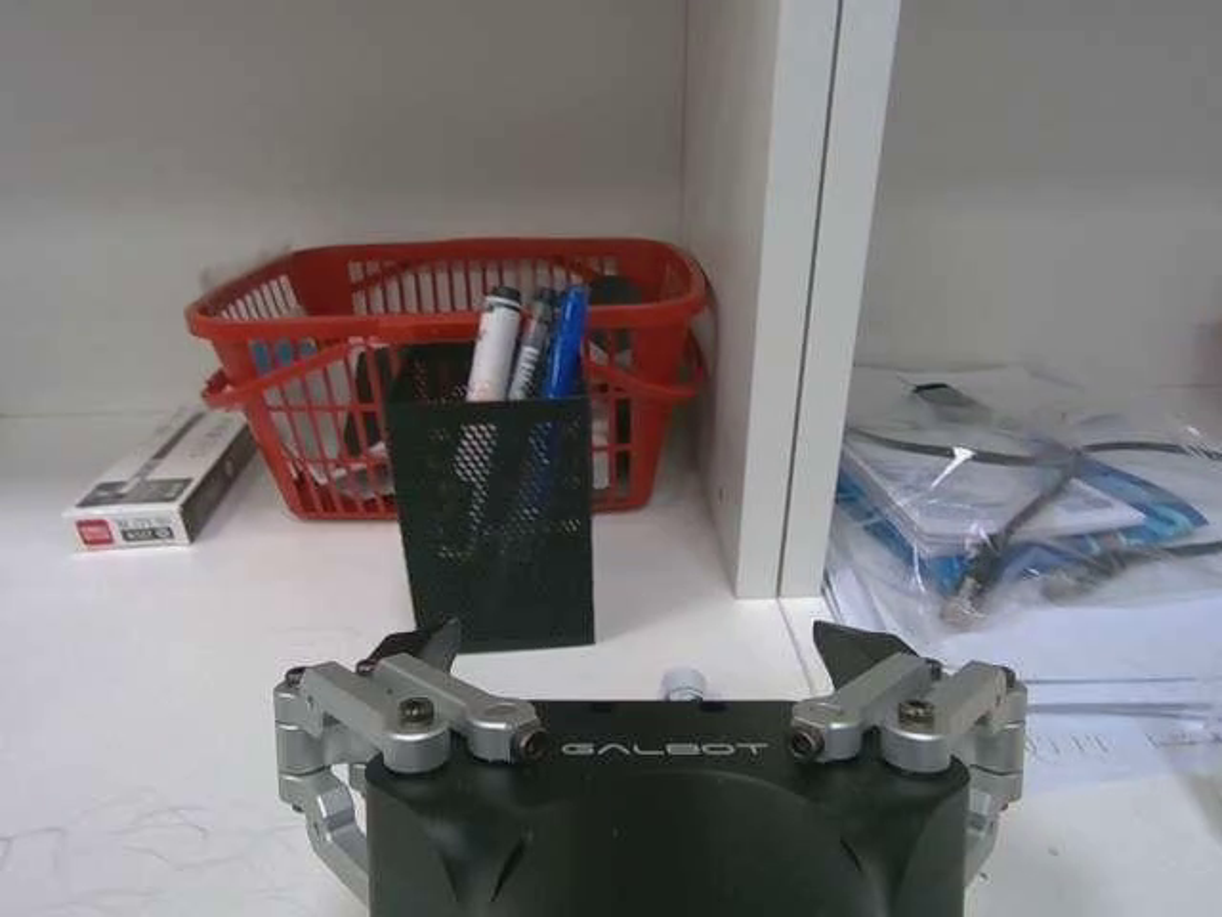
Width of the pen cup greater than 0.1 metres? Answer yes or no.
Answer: No.
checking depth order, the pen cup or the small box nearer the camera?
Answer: The pen cup.
